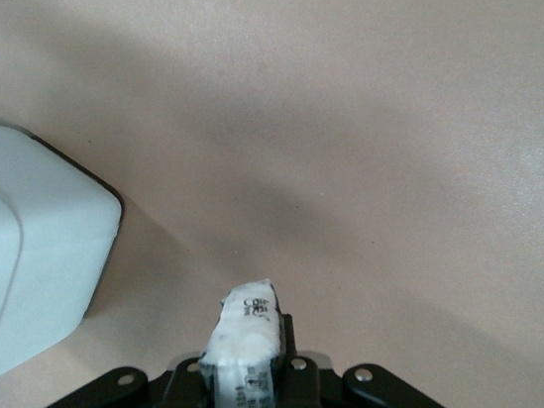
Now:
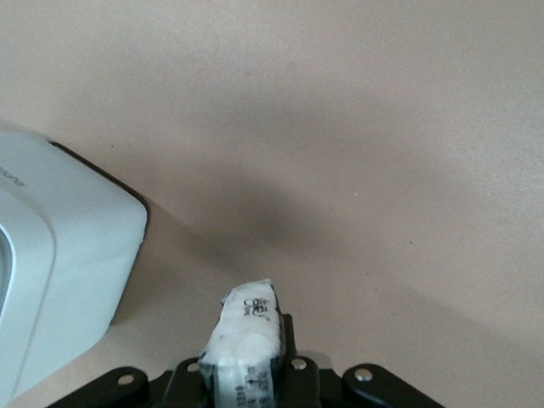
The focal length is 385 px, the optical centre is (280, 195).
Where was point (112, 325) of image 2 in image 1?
[85, 317]
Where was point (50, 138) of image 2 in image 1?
[29, 131]
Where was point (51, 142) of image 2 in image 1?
[29, 135]
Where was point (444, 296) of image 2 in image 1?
[404, 296]
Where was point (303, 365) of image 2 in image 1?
on the gripper
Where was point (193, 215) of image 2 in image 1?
[166, 211]
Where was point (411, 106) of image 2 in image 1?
[376, 109]
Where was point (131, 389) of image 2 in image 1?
on the gripper
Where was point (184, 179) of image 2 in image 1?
[158, 176]
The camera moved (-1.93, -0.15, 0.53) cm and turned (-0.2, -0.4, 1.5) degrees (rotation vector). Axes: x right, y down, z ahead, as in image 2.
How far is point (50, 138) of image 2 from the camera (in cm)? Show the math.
Match in image 1: (29, 131)
Lens distortion: small
With the camera's turn undone = (29, 131) rotated by (0.2, 0.4, -1.5) degrees = (31, 136)
Disparity in x = 31 - 50 = -19 px
Pixels from centre = 31 - 280 = -249 px
Depth = (focal length · move right - pixels from centre · move ahead) / disparity = (385 · (-1.93) - (-249) · 0.53) / (-19) = (-743.05 - (-131.97)) / (-19) = -611.08 / (-19) = 32.2 cm
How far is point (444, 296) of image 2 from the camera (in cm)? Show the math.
Match in image 1: (404, 296)
Lens distortion: small
With the camera's turn undone = (404, 296) rotated by (0.2, 0.4, -1.5) degrees = (409, 291)
Disparity in x = 409 - 444 = -35 px
Pixels from centre = 409 - 280 = 129 px
Depth = (focal length · move right - pixels from centre · move ahead) / disparity = (385 · (-1.93) - 129 · 0.53) / (-35) = (-743.05 - 68.37) / (-35) = -811.42 / (-35) = 23.2 cm
